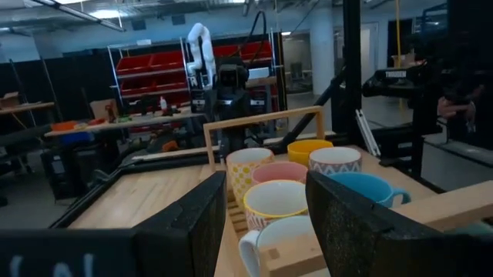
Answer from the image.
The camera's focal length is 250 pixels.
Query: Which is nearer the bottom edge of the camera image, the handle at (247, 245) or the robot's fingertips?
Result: The handle at (247, 245) is closer to the bottom edge than the robot's fingertips.
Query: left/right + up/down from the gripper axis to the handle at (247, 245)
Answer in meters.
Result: In the tool frame, pointing the fingers straight at the handle at (247, 245) calls for a shift of 0.011 meters left and 0.130 meters down.
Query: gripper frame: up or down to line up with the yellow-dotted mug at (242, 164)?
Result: You'd move down.
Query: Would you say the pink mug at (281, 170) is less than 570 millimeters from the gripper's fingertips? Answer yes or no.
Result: yes
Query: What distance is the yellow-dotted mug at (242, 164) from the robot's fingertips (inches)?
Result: 12.6 inches, roughly.
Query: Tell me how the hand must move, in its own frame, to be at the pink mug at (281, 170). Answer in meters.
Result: Go 0.046 meters right, 0.138 meters down and 0.290 meters forward.
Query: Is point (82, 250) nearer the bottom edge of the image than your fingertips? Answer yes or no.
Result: Yes.
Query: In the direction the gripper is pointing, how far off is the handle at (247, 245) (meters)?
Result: Looks like 0.105 meters.
